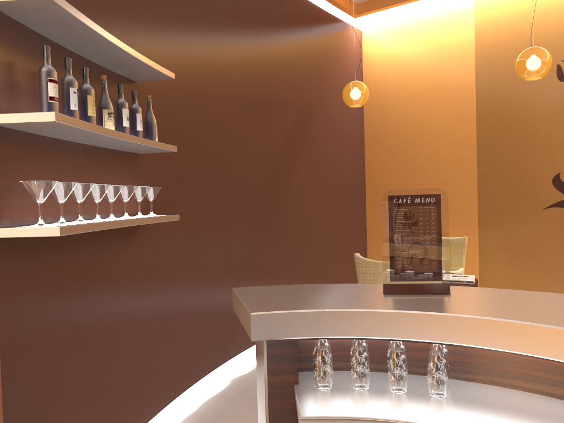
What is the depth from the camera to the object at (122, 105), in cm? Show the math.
Opposite edges: (120, 83), (122, 132)
True span parallel to the image plane ≈ 26.2 cm
Apparent span = √((122 − 120)² + (132 − 83)²) = 49 px
Focal length ≈ 490 px
Depth = focal length × true span / apparent span = 490 × 26.2 / 49 = 262.0 cm
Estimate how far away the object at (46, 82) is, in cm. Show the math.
Opposite edges: (46, 45), (49, 111)
True span parallel to the image plane ≈ 26.6 cm
Apparent span = √((49 − 46)² + (111 − 45)²) = 66 px
Depth = focal length × true span / apparent span = 490 × 26.6 / 66 = 197.5 cm
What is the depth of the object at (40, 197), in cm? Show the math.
Opposite edges: (38, 180), (38, 225)
True span parallel to the image plane ≈ 17.3 cm
Apparent span = 225 − 180 = 45 px
Depth = focal length × true span / apparent span = 490 × 17.3 / 45 = 188.4 cm
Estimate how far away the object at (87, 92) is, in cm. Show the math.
Opposite edges: (87, 67), (87, 121)
True span parallel to the image plane ≈ 25.5 cm
Apparent span = 121 − 67 = 54 px
Depth = focal length × true span / apparent span = 490 × 25.5 / 54 = 231.4 cm
